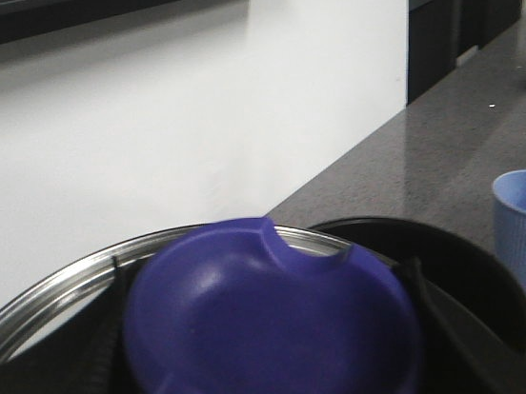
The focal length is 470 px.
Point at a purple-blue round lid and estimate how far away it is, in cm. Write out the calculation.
Pixel: (241, 321)
Edge pixels: (125, 313), (414, 313)
Size in the image = 414 − 125 = 289 px
Actual size ≈ 5.2 cm
Distance from the camera = focal length × actual size ÷ size in the image = 470 × 5.2 ÷ 289 = 8.5 cm
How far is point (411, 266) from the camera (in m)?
0.10
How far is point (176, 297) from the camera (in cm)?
9.0
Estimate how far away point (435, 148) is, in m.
0.74
